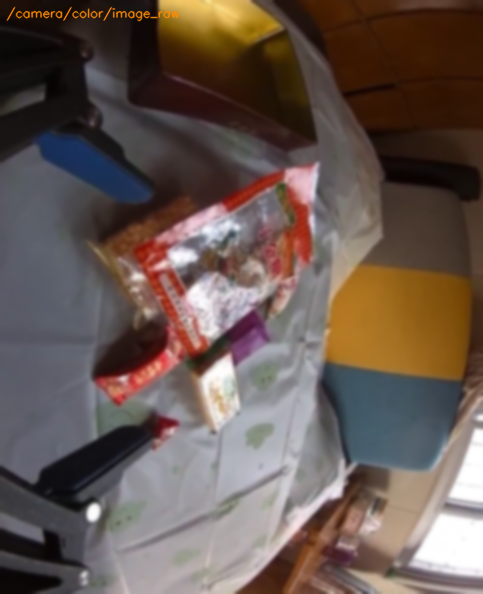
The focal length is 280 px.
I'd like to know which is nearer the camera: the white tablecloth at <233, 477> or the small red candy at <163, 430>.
the small red candy
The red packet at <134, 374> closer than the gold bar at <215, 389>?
yep
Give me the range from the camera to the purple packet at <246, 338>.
298 millimetres
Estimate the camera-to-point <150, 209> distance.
226 millimetres
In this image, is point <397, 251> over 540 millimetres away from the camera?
yep
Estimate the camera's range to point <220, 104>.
219 millimetres
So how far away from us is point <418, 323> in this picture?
831 millimetres
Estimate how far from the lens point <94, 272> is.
194 millimetres
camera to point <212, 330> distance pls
255 millimetres
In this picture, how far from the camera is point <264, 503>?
409 millimetres
